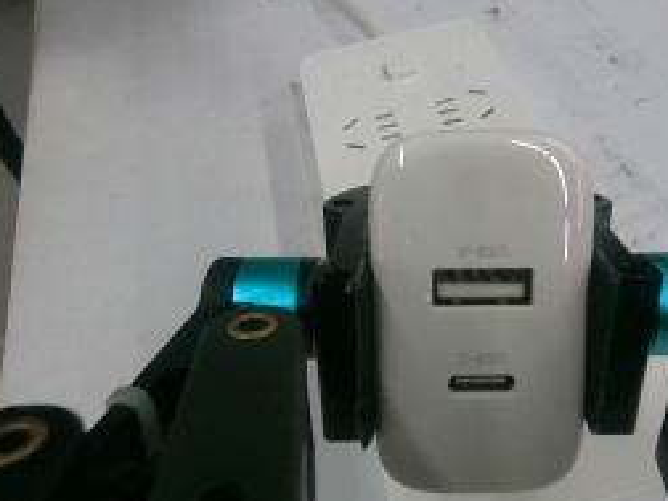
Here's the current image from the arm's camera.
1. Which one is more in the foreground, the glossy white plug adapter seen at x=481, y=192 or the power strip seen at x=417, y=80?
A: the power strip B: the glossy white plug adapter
B: the glossy white plug adapter
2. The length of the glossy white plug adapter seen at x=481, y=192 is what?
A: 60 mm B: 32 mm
A: 60 mm
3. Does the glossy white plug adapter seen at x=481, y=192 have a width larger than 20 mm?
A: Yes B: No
A: Yes
